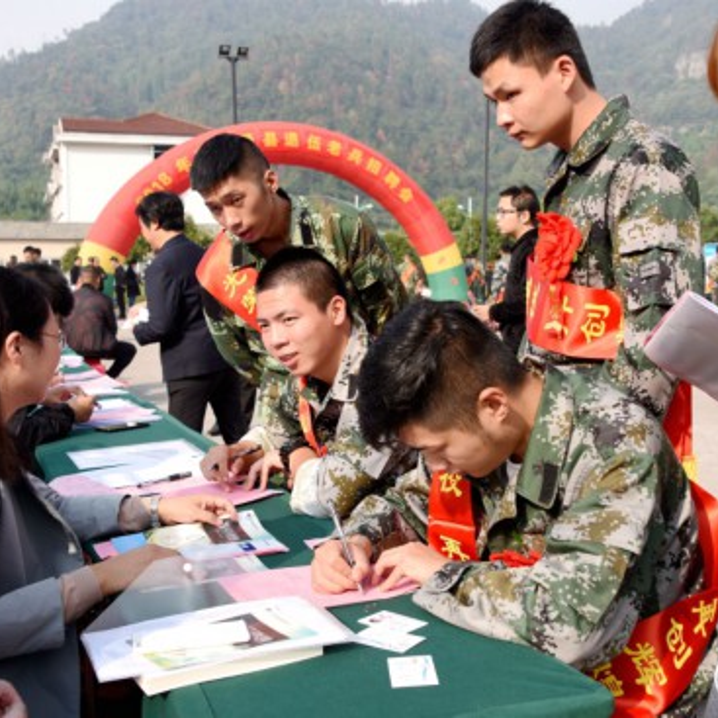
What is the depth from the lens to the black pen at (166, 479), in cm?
242.8
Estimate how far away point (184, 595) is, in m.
1.543
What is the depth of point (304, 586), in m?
1.528
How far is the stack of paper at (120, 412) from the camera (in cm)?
350.4
